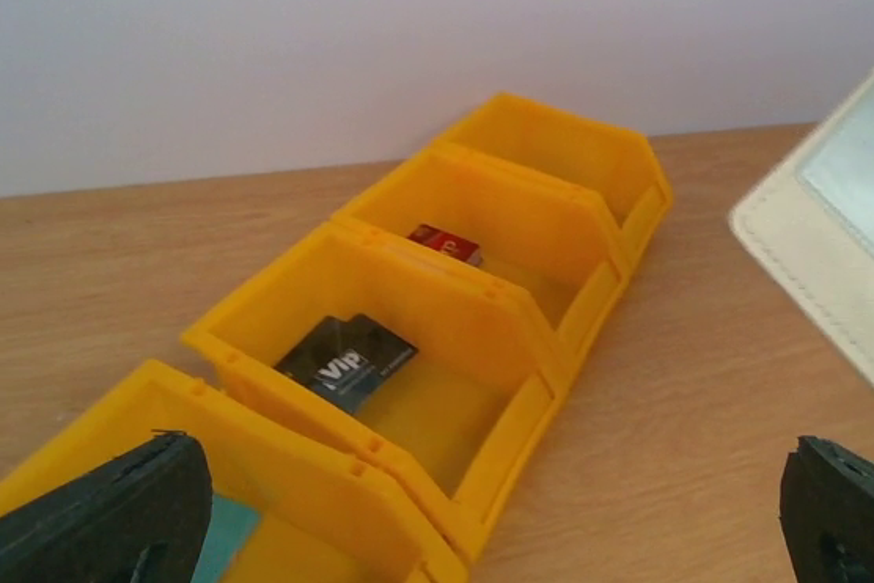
Which way should the gripper move sideways to bump into the red credit card at 436,234, right or left, from the camera's view?
(1) left
(2) right
Answer: 1
Is the red credit card at 436,234 in the direction the gripper goes when it moves right in the camera image?
(1) no
(2) yes
Answer: 1
